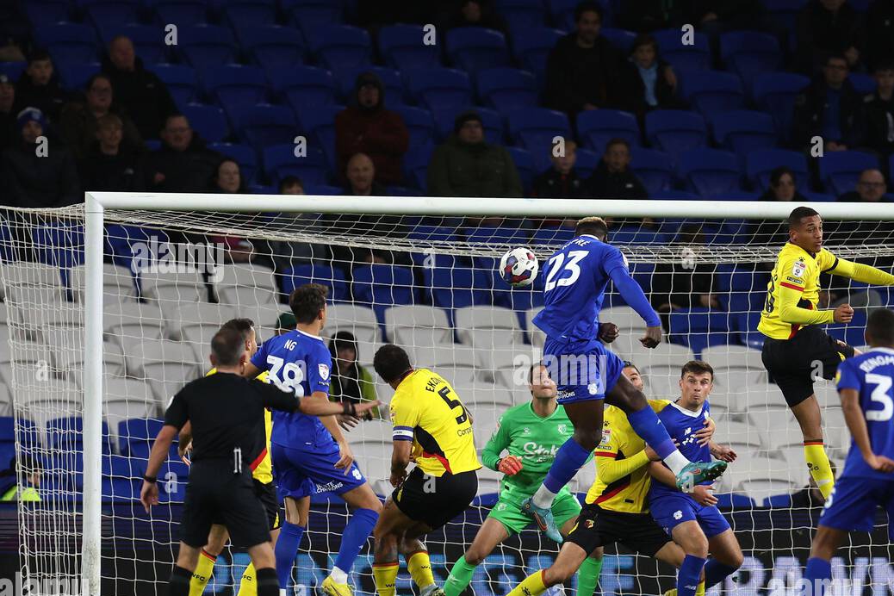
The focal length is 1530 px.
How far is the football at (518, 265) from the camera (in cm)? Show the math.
Edge pixels: (518, 247), (518, 288)
Actual span ≈ 27.4 cm
Apparent span = 288 − 247 = 41 px
Distance = focal length × actual span / apparent span = 1530 × 27.4 / 41 = 1022.5 cm
